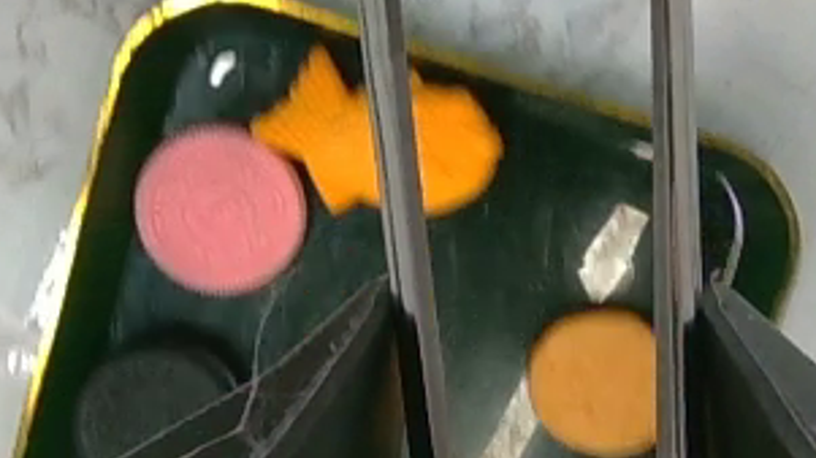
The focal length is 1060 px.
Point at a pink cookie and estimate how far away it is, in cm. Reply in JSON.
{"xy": [218, 199], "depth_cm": 28.0}
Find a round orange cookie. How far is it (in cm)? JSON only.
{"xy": [592, 364], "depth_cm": 29.2}
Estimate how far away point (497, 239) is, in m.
0.29
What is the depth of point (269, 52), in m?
0.28
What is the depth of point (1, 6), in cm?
28.0
